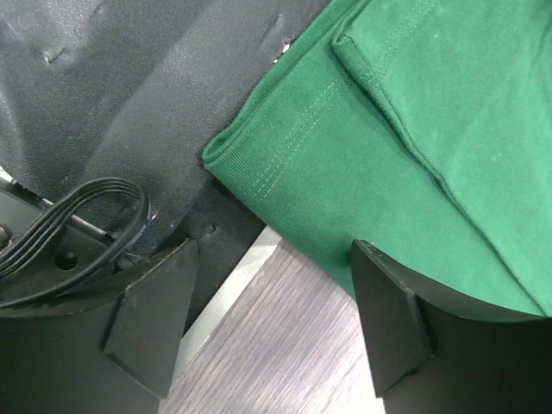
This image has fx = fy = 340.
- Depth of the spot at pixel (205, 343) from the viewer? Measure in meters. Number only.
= 0.143
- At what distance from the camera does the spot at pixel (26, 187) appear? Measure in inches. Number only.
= 4.0
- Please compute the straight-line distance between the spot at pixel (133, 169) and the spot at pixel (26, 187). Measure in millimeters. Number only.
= 31
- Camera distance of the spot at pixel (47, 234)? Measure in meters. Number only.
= 0.104
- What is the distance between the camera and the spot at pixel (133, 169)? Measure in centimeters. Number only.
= 11.3
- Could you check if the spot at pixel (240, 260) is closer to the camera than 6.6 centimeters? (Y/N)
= N
